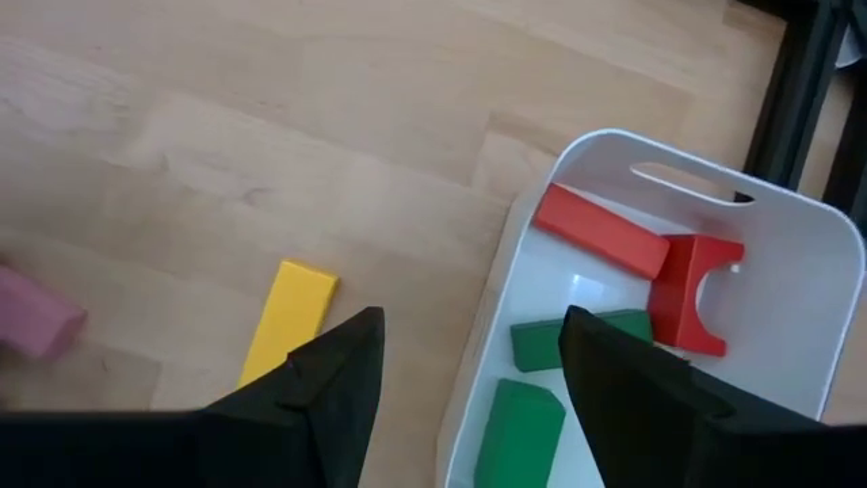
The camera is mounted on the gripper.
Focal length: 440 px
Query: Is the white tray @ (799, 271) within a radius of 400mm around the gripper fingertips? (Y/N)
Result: Y
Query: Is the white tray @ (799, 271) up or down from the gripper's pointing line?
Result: down
